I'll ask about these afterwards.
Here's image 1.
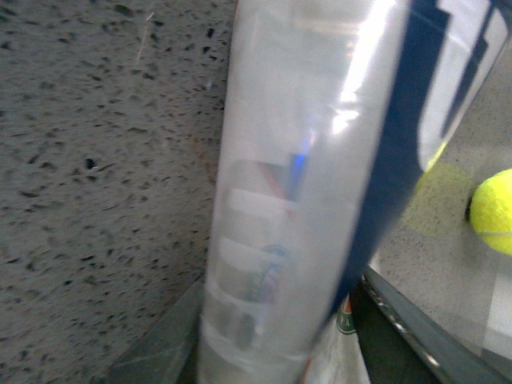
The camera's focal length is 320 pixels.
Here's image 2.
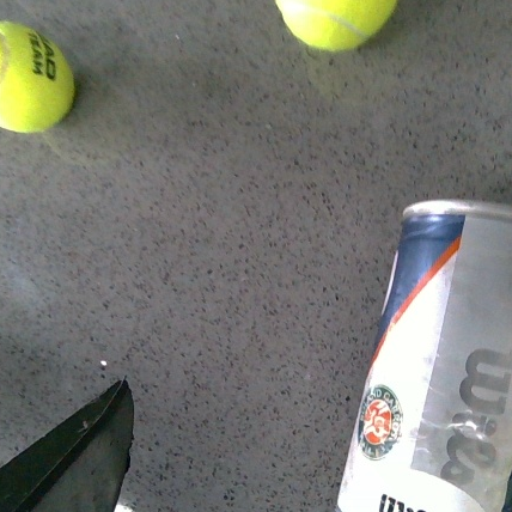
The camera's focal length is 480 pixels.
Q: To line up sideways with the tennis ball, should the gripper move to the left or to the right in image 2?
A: Left.
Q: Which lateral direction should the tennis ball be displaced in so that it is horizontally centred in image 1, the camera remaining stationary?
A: Left.
